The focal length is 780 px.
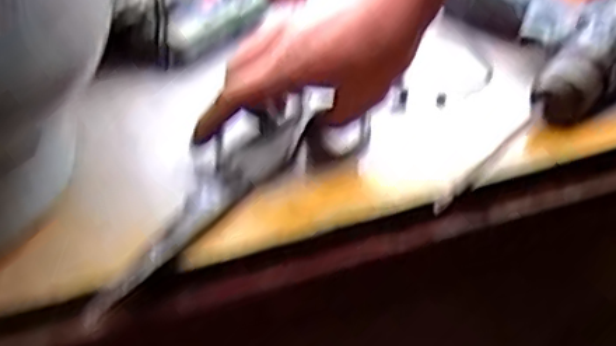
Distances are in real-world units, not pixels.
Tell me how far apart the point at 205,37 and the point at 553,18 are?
25.9cm

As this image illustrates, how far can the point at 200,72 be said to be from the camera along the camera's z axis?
1.945 feet

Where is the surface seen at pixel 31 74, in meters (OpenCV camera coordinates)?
(-0.122, -0.043, 0.345)

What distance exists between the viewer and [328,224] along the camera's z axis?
0.439 meters

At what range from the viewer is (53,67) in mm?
358

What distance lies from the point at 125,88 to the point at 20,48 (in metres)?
0.224

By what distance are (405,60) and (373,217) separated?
96 mm

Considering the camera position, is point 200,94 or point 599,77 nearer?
point 599,77

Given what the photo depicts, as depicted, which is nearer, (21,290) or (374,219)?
(21,290)

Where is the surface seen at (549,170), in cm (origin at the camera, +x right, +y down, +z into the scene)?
(15.0, -0.2, 48.4)

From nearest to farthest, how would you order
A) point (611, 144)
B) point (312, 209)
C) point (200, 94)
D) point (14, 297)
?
point (14, 297), point (312, 209), point (611, 144), point (200, 94)

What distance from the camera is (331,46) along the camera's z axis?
44.8 cm

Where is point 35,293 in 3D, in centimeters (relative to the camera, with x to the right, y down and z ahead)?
(-13.4, 5.9, 38.6)

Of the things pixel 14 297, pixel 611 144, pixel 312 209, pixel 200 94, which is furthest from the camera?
pixel 200 94

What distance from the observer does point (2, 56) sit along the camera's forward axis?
1.060 feet

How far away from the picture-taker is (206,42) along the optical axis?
1.971ft

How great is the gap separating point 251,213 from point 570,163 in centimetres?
20.4

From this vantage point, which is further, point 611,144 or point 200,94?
point 200,94

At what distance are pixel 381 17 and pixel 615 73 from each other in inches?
6.81

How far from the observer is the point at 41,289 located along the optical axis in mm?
387

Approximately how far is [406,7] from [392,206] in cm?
11.4

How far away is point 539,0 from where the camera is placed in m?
0.582

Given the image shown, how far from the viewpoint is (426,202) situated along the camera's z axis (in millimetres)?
448
